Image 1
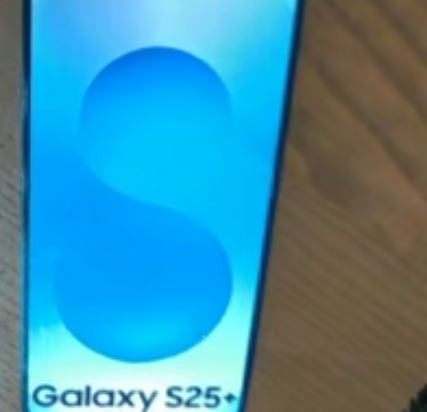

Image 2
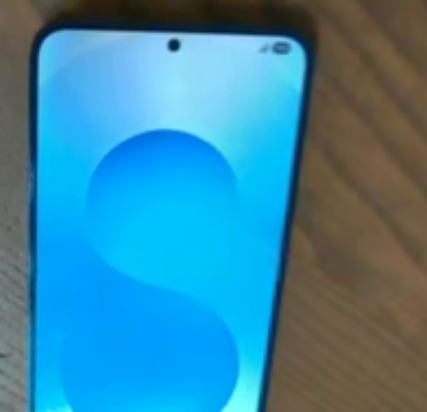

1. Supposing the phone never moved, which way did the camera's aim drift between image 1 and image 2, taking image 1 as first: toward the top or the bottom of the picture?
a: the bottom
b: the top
b
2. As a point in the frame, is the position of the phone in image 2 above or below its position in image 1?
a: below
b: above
a
